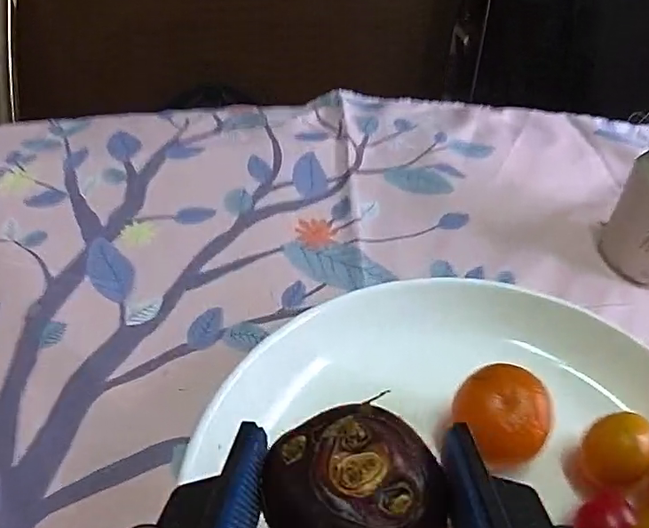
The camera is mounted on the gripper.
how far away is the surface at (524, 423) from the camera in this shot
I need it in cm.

20.3 centimeters

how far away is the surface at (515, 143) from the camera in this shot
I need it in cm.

46.5 centimeters

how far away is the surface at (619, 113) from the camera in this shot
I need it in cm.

103.5 centimeters

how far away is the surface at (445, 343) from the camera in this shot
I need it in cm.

26.5 centimeters

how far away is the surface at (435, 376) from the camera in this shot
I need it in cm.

25.5 centimeters

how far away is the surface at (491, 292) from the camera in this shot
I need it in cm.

27.3 centimeters

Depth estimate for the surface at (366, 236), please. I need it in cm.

34.3 centimeters

